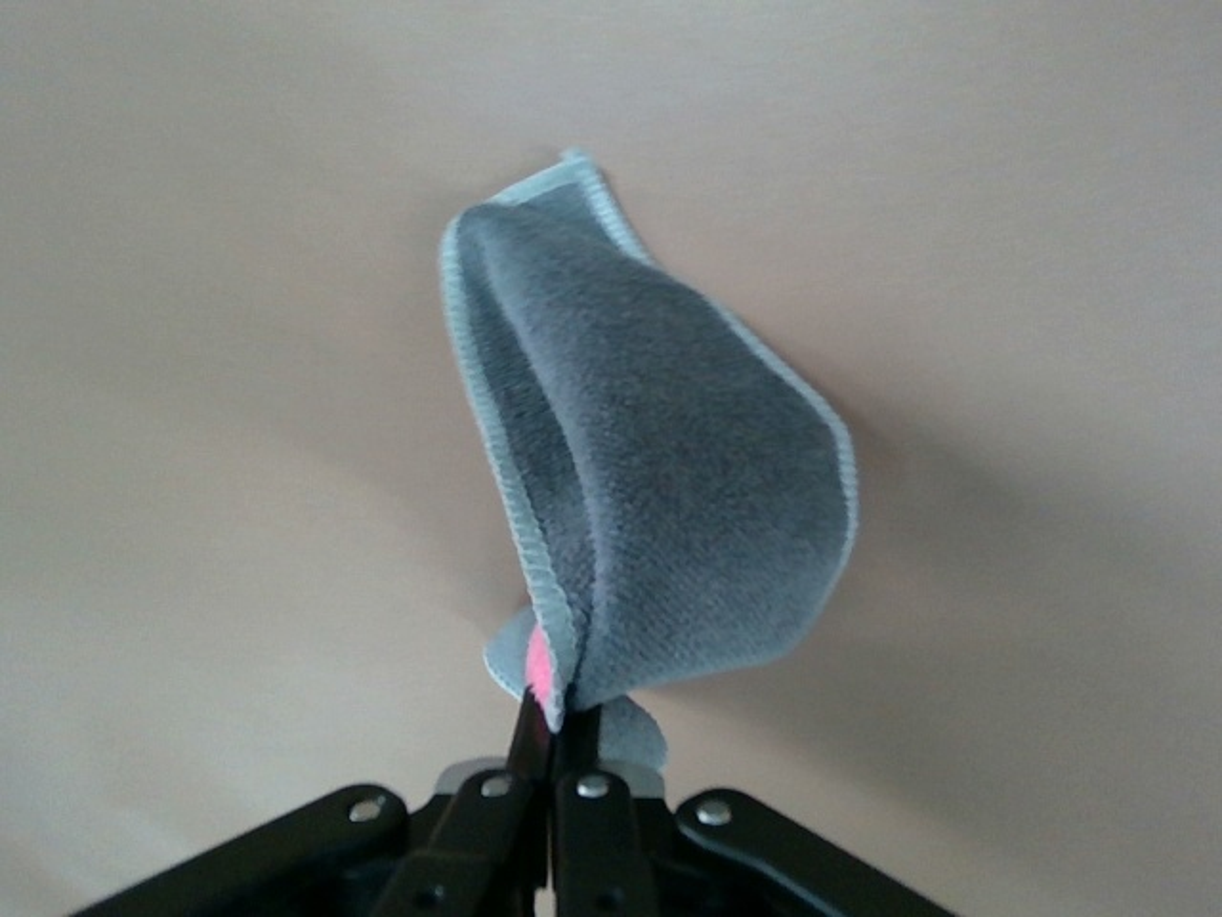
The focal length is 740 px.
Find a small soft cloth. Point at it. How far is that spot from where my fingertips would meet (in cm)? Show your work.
Where the fingertips would meet: at (567, 730), depth ≈ 16.4 cm
Small soft cloth: at (676, 478), depth ≈ 18.3 cm
Forward = object depth - fingertip depth = 18.3 - 16.4 = 1.9 cm
Right of the fingertips ≈ 2.6 cm
Down from the fingertips ≈ -5.6 cm
Total distance = √(forward² + right² + down²) = √(1.9² + 2.6² + (-5.6)²) = 6.5 cm
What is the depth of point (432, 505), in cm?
27.8
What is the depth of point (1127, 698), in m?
0.251
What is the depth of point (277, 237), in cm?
25.2
